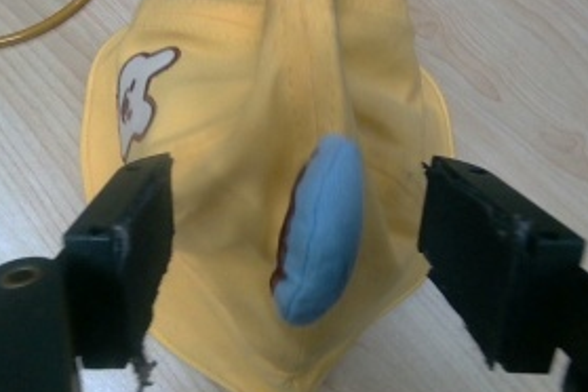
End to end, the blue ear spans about 4 centimetres.
